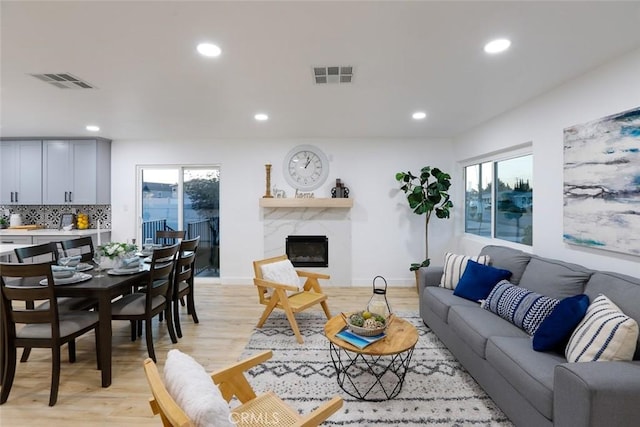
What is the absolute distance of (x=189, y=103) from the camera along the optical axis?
3414 mm

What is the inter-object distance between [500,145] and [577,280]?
82.2 inches

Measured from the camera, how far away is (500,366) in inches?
78.6

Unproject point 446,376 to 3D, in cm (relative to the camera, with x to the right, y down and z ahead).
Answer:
(104, 134, 252)

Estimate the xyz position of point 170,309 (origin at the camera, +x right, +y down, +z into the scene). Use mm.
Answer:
(-1510, 969, 3100)

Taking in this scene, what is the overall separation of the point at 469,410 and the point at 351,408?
81 cm

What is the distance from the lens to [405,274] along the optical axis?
17.2 ft

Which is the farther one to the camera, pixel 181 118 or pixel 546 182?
pixel 181 118

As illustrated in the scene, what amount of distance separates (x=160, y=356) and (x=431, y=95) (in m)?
3.70

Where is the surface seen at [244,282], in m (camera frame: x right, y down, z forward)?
(-1.31, 1.20, 5.34)

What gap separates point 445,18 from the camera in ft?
6.00

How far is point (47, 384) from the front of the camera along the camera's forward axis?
245cm

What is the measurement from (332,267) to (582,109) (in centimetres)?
377

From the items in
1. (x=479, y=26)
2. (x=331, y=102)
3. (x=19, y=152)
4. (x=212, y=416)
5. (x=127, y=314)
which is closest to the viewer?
(x=212, y=416)

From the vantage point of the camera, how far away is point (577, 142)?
2654 millimetres

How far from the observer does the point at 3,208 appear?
544 centimetres

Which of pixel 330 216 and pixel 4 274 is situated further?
pixel 330 216

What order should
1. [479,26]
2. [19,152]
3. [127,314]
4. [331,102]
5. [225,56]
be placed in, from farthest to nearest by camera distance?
[19,152]
[331,102]
[127,314]
[225,56]
[479,26]

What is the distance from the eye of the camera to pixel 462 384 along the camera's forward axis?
2.42 meters

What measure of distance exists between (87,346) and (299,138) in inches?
154

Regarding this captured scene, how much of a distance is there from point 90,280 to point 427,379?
2.94 metres

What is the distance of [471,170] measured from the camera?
4949 mm

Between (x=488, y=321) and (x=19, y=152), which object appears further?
(x=19, y=152)
